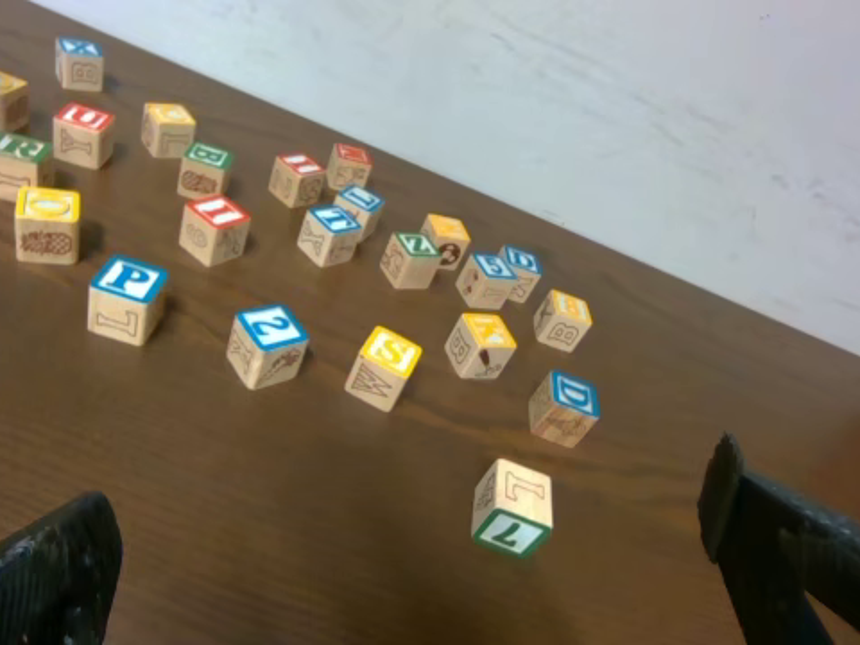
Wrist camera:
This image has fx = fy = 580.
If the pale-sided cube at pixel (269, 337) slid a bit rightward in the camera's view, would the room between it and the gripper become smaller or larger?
smaller
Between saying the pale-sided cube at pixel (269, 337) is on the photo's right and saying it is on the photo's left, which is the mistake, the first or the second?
the first
